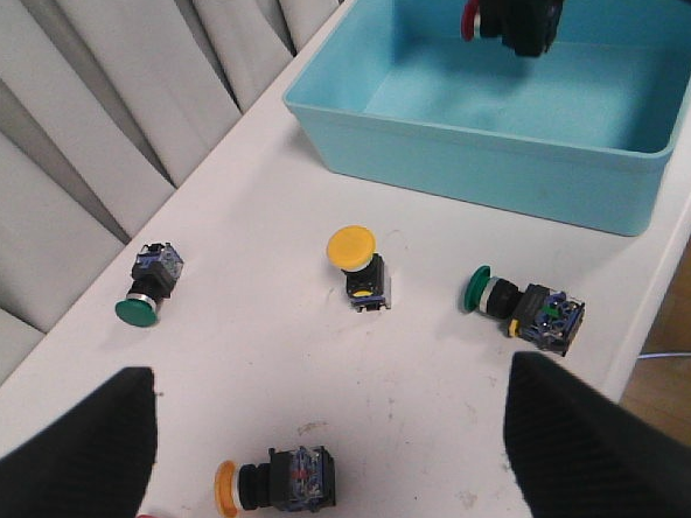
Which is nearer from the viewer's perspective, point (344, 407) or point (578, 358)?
point (578, 358)

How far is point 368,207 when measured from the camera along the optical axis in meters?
0.533

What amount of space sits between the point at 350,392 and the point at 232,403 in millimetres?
98

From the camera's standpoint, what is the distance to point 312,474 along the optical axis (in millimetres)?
381

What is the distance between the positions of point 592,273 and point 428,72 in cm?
29.4

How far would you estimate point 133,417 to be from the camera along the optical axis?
99 millimetres

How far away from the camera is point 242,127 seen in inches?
25.78

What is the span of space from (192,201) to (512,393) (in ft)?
1.798

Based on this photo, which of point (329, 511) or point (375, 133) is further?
point (375, 133)

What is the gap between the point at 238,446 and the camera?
44.0cm

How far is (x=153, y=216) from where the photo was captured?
61.8cm

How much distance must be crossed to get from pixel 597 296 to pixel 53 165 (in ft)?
1.540

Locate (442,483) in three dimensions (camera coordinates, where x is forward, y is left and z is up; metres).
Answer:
(0.381, -0.063, -0.146)

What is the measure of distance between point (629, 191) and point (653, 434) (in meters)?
0.350

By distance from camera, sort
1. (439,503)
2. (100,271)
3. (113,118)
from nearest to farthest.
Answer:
(439,503) < (113,118) < (100,271)

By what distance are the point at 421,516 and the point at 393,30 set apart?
0.479 metres

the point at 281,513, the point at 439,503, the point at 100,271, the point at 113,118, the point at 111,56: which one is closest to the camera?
the point at 439,503

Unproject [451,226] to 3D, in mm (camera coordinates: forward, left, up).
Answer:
(492, -91, 28)

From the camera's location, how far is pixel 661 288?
411mm

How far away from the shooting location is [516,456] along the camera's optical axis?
106 mm

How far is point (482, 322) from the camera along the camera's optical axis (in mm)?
434

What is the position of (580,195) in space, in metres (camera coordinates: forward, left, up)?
(0.416, -0.171, 0.046)

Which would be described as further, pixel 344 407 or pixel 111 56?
pixel 111 56
